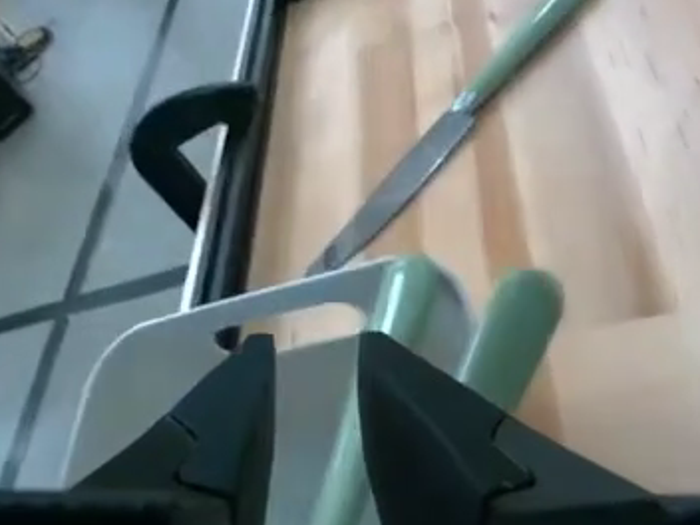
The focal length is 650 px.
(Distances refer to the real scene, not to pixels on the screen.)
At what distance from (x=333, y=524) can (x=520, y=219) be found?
0.161 m

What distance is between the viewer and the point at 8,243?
2.349 metres

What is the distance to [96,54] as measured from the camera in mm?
3020

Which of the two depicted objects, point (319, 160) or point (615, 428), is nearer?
point (615, 428)

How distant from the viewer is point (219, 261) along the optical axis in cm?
33.5

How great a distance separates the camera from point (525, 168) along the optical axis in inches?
11.88

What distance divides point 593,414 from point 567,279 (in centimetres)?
5.6

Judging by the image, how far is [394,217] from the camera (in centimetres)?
31.9

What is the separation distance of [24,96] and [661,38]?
3.276 meters

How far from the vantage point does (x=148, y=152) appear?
0.408 metres

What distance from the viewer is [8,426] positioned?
172.9 cm

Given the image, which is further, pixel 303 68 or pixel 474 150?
pixel 303 68

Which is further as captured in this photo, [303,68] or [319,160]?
[303,68]

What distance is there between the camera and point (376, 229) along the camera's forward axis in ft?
1.049

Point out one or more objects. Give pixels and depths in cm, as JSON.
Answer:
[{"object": "green-handled knife", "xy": [460, 108], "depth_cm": 33.7}]

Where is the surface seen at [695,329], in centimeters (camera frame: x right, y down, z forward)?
(11.4, 2.2, 23.1)

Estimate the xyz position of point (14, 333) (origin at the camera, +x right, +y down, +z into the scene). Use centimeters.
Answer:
(-109.2, 23.1, 198.0)

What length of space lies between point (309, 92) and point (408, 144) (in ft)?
0.332
